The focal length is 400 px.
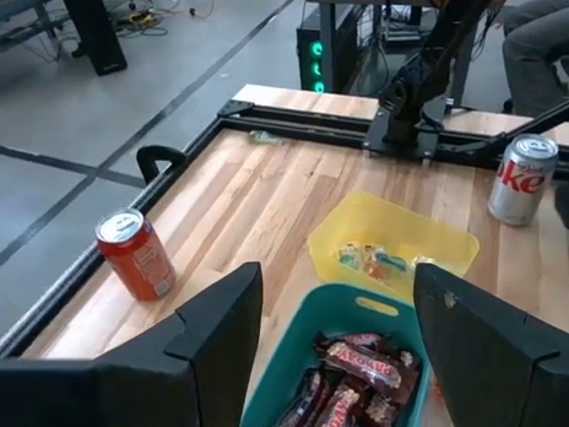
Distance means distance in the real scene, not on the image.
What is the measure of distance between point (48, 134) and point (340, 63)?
195.0 centimetres

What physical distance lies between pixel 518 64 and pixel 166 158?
1.774 meters

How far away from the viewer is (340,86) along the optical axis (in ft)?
7.008

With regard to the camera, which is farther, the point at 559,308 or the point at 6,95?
the point at 6,95

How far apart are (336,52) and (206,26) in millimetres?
2300

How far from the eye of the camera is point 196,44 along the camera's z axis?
3.499 m

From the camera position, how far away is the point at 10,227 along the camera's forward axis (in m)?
2.034

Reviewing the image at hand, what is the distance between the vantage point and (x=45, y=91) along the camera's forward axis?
3150mm

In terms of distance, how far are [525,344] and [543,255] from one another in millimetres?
562

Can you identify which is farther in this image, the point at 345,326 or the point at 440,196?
the point at 440,196

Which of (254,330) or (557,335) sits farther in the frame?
(254,330)

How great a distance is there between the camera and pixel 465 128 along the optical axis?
0.747 meters

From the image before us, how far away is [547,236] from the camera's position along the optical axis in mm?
547

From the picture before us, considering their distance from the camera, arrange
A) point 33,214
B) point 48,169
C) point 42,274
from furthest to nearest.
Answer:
point 48,169 → point 33,214 → point 42,274

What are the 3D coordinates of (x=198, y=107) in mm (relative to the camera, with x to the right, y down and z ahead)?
(-579, -715, 2714)

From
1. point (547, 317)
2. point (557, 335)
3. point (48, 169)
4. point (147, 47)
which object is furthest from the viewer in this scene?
point (147, 47)

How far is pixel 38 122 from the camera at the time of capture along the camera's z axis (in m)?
2.807

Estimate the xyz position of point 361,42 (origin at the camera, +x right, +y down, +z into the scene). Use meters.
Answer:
(0.502, -1.117, 2.564)

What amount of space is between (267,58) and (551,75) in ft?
6.688

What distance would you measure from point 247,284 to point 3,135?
3.258 m

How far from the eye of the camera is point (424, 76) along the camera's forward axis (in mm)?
587

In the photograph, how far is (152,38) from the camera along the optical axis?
3713mm

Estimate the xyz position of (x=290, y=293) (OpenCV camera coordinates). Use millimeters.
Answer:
(8, 107, 532)
